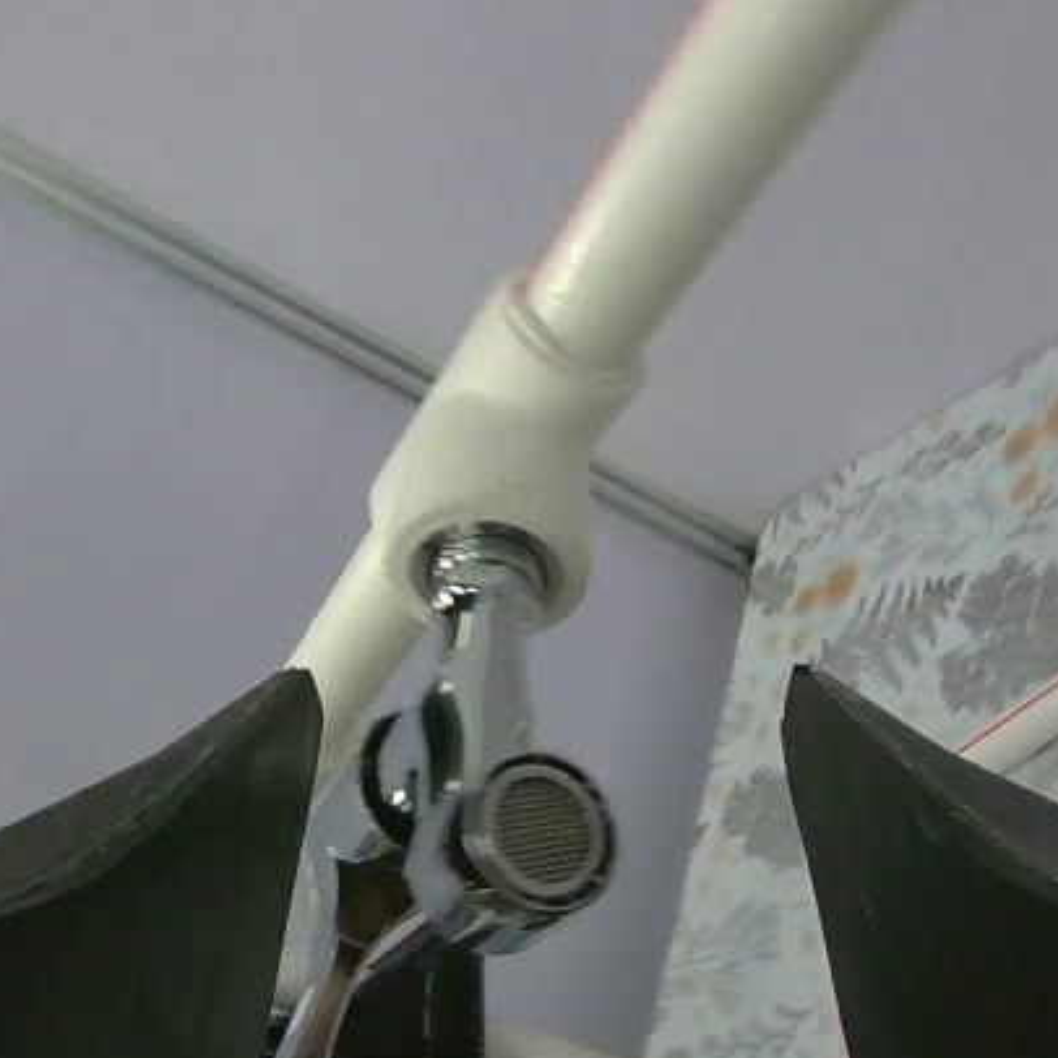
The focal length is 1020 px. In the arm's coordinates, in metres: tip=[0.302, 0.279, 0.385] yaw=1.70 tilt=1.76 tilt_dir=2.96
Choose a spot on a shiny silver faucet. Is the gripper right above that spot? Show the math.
Shiny silver faucet: pixel (483, 850)
Spot straight below the gripper: right of the image
Error right in the image ≈ 0.000 m
Error up in the image ≈ -0.035 m
Image right, in the arm's axes = (cos(yaw), sin(yaw)) = (cos(1.70), sin(1.70)) = (-0.129, 0.992)
Image up, in the arm's axes = (-sin(yaw), cos(yaw)) = (-0.992, -0.129)
Move = error right × image right + error up × image up = 0.000 × (-0.129, 0.992) + (-0.035) × (-0.992, -0.129) = (0.035, 0.005) m
New position = tip + move = (0.302, 0.279) + (0.035, 0.005) = (0.337, 0.284) m
Length of the move = √(0.035² + 0.005²) = 0.035 m
Lined up (within 0.02 m)? 0.035 ≥ 0.02, so no
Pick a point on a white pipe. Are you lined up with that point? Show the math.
White pipe: pixel (790, 16)
Spot straight below the gripper: right of the image
Error right in the image ≈ 0.093 m, ignoring height (the point only appears left of the landing spot because of the viewpoint)
Error up in the image ≈ 0.047 m
Image right, in the arm's axes = (cos(yaw), sin(yaw)) = (cos(1.70), sin(1.70)) = (-0.129, 0.992)
Image up, in the arm's axes = (-sin(yaw), cos(yaw)) = (-0.992, -0.129)
Move = error right × image right + error up × image up = 0.093 × (-0.129, 0.992) + 0.047 × (-0.992, -0.129) = (-0.059, 0.086) m
New position = tip + move = (0.302, 0.279) + (-0.059, 0.086) = (0.243, 0.365) m
Length of the move = √((-0.059)² + 0.086²) = 0.104 m
Lined up (within 0.02 m)? 0.104 ≥ 0.02, so no
